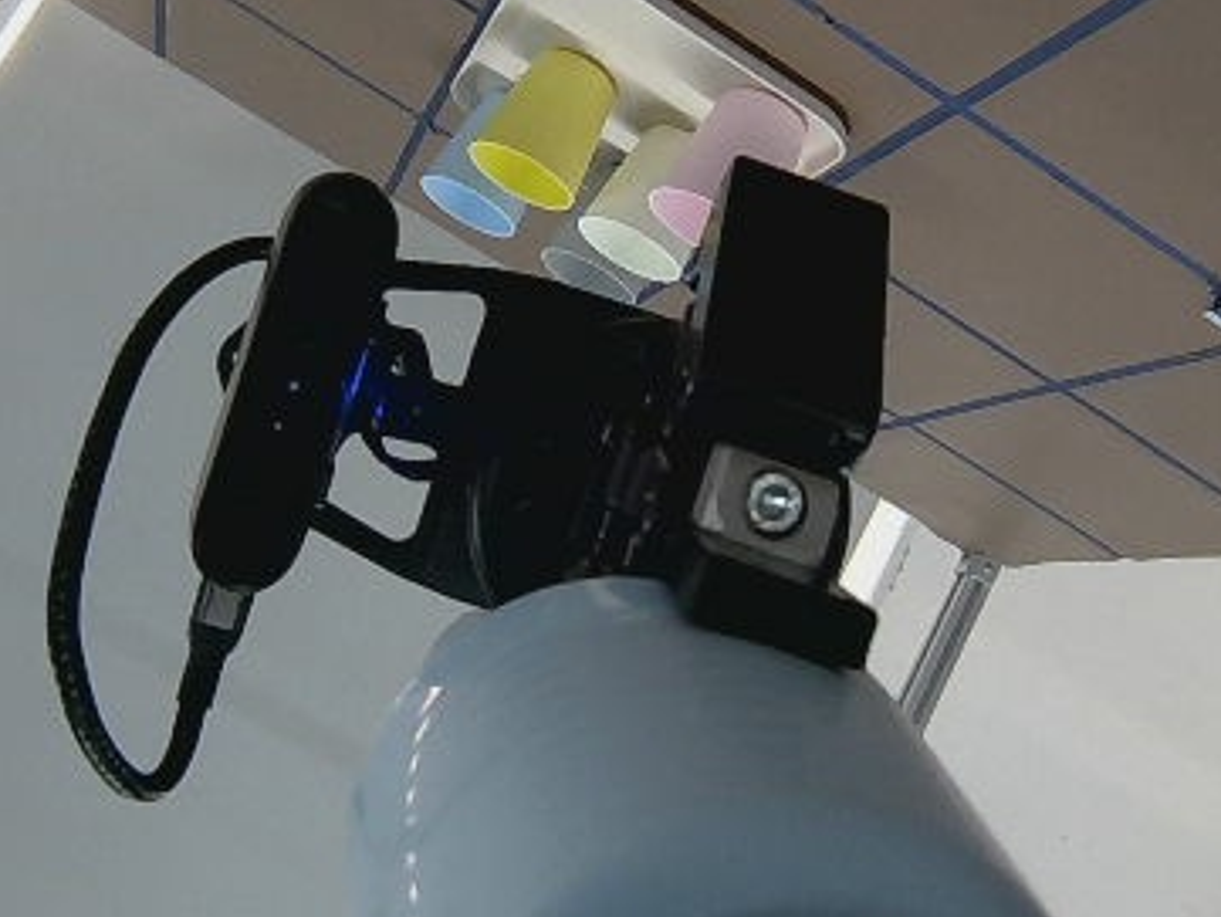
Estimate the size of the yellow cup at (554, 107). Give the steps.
Actual span ≈ 10.1 cm
Endpoints: (511, 194), (581, 55)
Apparent span = √((581 − 511)² + (194 − 55)²) = 156 px
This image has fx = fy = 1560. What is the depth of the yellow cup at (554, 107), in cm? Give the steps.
Distance = focal length × actual span / apparent span = 1560 × 10.1 / 156 = 101.0 cm
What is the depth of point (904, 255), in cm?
106.2
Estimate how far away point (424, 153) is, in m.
1.342
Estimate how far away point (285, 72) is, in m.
1.326
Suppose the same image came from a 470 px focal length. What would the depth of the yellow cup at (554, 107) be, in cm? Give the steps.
Distance = focal length × actual span / apparent span = 470 × 10.1 / 156 = 30.4 cm
